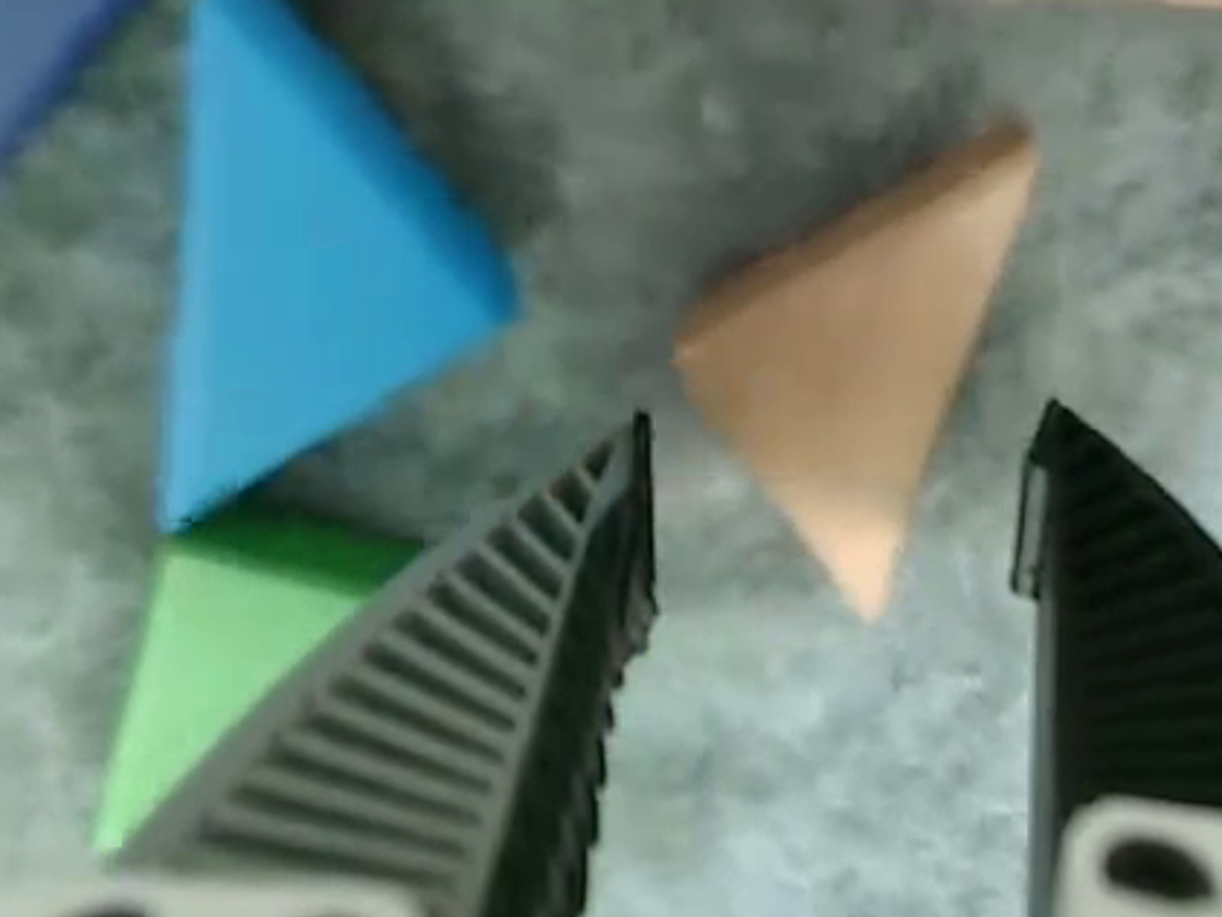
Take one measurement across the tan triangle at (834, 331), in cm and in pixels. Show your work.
Actual size ~ 2.3 cm
Edge pixels: (714, 288), (963, 377)
Size in the image = sqrt((963 - 714)**2 + (377 - 288)**2) = 264 px
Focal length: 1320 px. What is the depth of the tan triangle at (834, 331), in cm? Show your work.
Distance = focal length * actual size / size in the image = 1320 * 2.3 / 264 = 11.5 cm
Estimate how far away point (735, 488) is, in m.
0.119
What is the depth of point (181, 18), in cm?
10.0
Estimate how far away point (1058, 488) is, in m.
0.106
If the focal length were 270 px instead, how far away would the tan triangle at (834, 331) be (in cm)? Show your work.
Distance = focal length * actual size / size in the image = 270 * 2.3 / 264 = 2.4 cm
